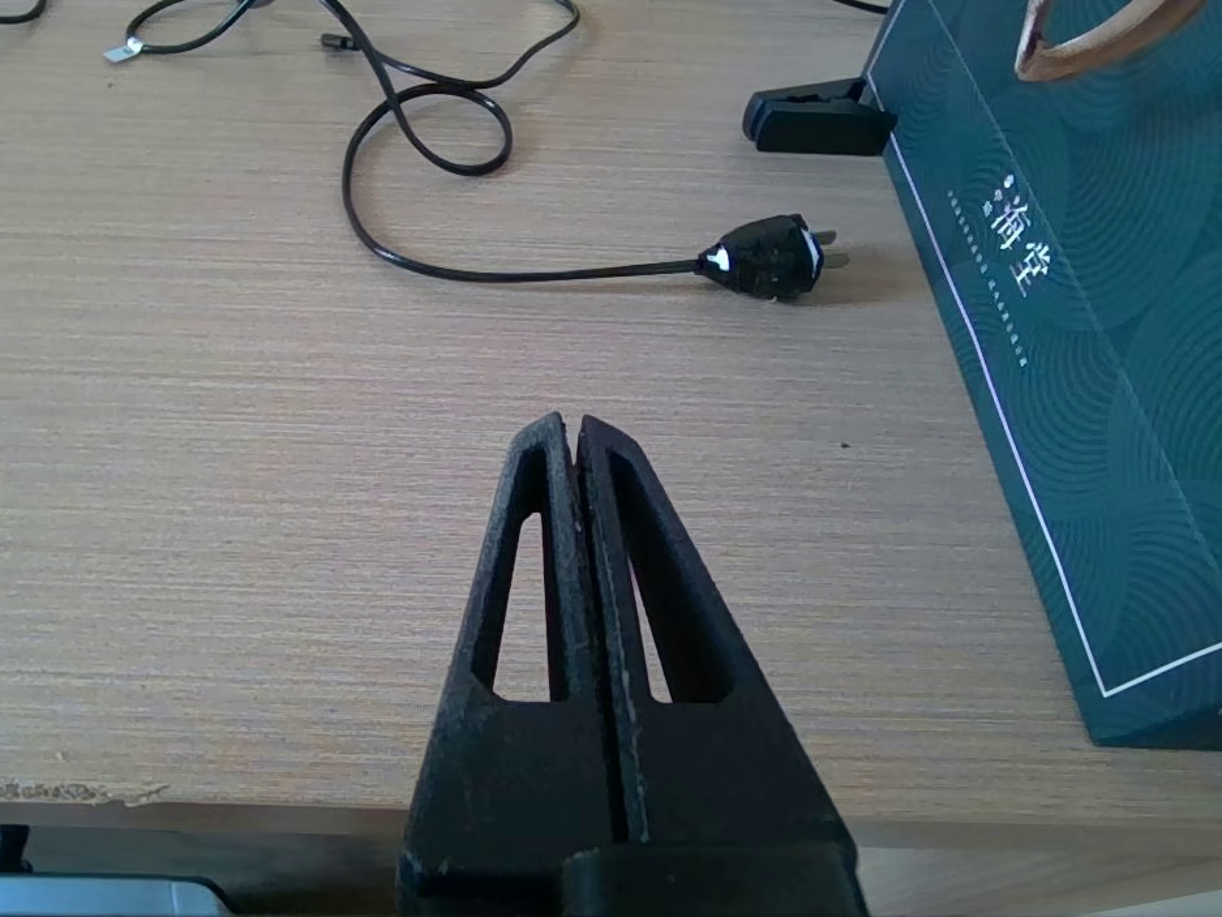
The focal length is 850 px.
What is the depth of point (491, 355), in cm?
30.8
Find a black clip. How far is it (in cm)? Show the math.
Pixel: (807, 119)
Endpoints: (744, 116), (895, 116)
Apparent size = 895 - 744 = 151 px
Actual size ≈ 6.4 cm
Distance from the camera = focal length · actual size / apparent size = 850 · 6.4 / 151 = 36.0 cm
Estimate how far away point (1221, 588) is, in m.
0.201
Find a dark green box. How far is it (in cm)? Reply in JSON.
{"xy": [1115, 193], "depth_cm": 24.0}
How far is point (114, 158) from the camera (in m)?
0.361
